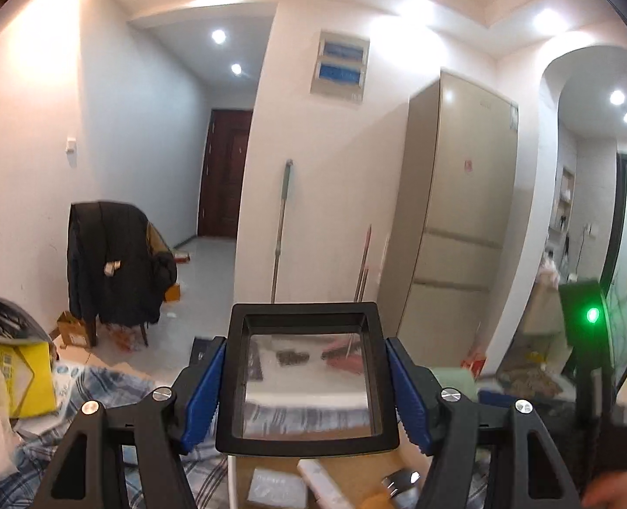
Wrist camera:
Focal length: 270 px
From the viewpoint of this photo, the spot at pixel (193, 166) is 357.5 centimetres away.
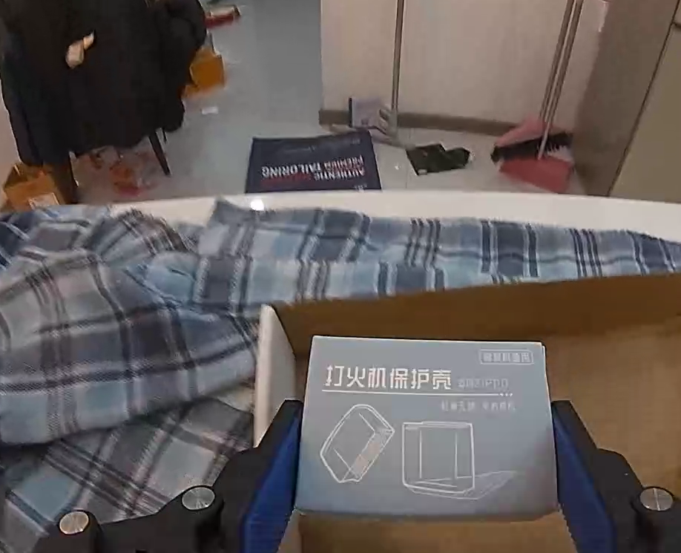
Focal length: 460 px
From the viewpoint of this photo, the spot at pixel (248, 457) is 9.1 centimetres away.
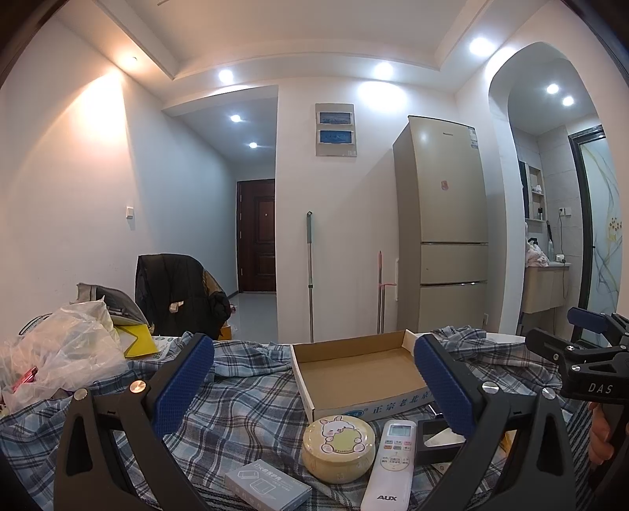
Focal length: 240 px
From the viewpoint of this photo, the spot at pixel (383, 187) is 174.7 centimetres away.
